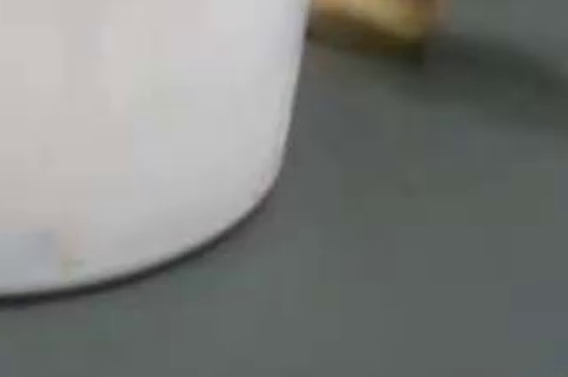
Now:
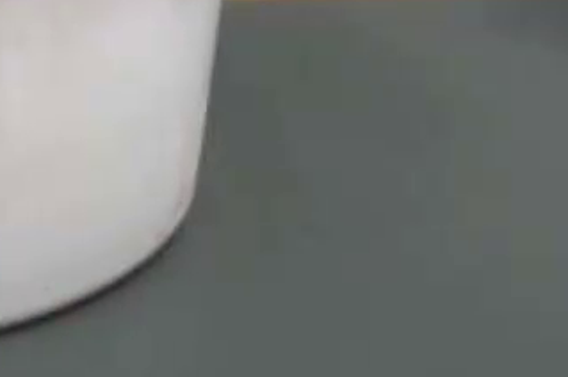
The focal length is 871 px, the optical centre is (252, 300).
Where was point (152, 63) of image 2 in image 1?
[257, 15]
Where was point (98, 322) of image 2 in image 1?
[196, 280]
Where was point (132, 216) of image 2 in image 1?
[230, 173]
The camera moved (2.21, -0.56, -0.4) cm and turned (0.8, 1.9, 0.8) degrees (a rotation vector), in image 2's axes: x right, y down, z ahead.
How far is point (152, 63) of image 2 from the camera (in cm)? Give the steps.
Match in image 1: (257, 15)
Lens distortion: small, but non-square pixels can throw off triangulation
Depth by eye ≈ 26.0 cm
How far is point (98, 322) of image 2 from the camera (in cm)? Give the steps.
Match in image 1: (196, 280)
Lens distortion: small
Corrected for the turn = (196, 280) rotated by (-0.8, -1.9, -0.8) degrees = (167, 293)
Shift in x = 167 - 98 = 69 px
Pixels from centre = 167 - 252 = -85 px
Depth = (focal length * move right - pixels from centre * move ahead) / shift = (871 * 2.21 - (-85) * (-0.4)) / 69 = (1924.91 - 34) / 69 = 1890.91 / 69 = 27.4 cm
